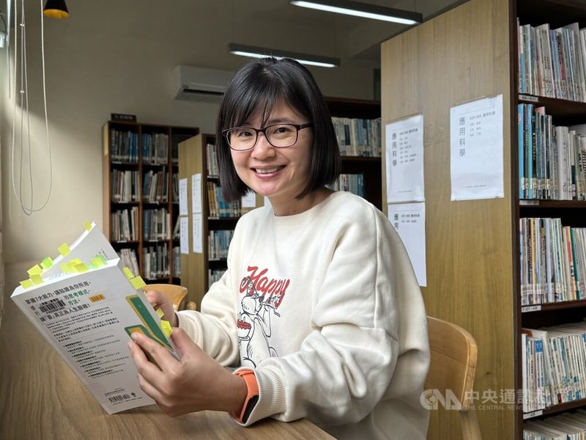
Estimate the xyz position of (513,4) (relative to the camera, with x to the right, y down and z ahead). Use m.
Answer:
(0.84, -0.82, 1.94)

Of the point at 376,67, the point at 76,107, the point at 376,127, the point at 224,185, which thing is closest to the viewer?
the point at 224,185

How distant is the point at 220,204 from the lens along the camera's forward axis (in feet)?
15.7

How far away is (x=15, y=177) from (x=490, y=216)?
4858 millimetres

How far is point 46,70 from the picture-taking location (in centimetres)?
576

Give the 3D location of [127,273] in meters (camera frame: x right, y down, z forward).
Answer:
(-0.22, 0.07, 0.68)

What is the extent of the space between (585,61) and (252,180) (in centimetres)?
183

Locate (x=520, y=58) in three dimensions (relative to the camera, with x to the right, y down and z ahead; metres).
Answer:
(0.89, -0.63, 1.99)

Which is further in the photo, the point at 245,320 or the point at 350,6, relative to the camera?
the point at 350,6

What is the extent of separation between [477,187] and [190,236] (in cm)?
325

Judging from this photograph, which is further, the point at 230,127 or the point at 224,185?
the point at 224,185

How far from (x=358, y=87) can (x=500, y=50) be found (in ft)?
18.8

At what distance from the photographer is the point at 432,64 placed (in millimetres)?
2299

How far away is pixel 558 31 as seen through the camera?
212 centimetres

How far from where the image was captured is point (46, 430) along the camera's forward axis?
0.75 meters

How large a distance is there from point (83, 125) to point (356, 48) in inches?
153

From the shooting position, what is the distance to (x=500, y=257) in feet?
6.44

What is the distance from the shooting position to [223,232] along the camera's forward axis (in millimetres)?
4930

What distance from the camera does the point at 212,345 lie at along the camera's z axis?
1.17 m

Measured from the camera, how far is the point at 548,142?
2.04 meters

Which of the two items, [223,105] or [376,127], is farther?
[376,127]

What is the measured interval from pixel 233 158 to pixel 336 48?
6856 millimetres

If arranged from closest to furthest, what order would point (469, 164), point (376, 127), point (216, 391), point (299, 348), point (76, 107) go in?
1. point (216, 391)
2. point (299, 348)
3. point (469, 164)
4. point (376, 127)
5. point (76, 107)
